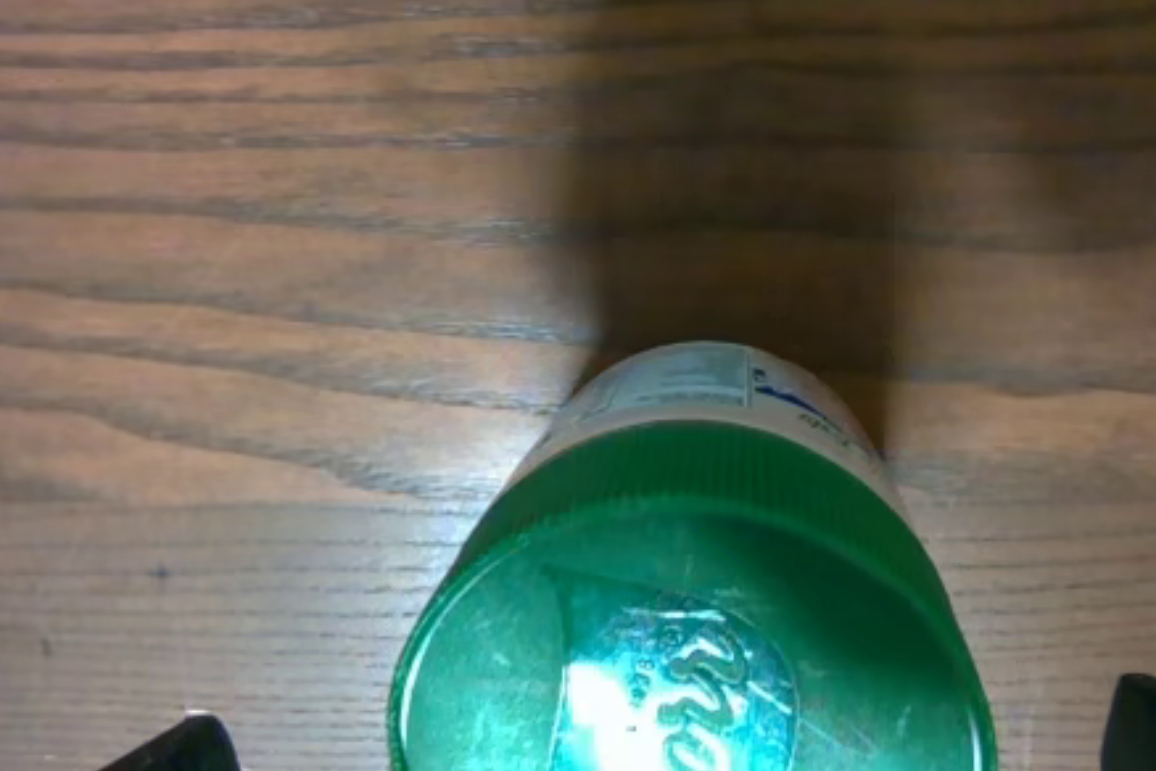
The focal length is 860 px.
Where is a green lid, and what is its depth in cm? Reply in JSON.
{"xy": [695, 759], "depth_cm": 9.0}
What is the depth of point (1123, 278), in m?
0.151
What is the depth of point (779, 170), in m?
0.152
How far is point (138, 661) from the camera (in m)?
0.198
